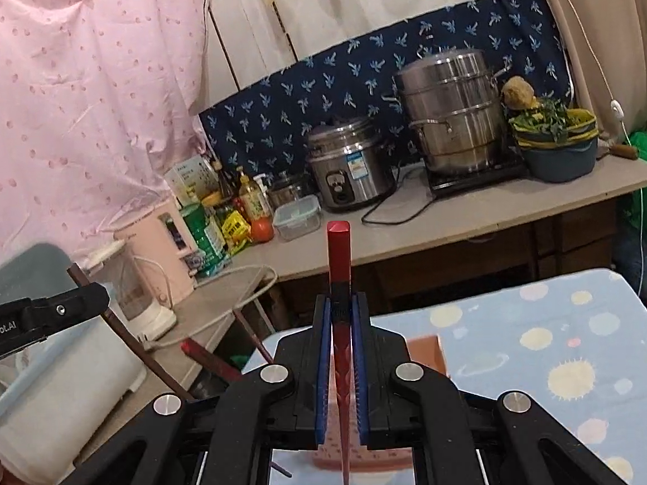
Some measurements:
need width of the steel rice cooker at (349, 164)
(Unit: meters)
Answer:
The steel rice cooker at (349, 164): about 0.207 m.
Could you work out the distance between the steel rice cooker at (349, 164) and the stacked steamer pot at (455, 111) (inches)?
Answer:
approx 13.6 in
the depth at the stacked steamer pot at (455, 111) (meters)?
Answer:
Estimated at 0.809 m.
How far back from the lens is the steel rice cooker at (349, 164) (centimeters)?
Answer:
100.4 cm, roughly.
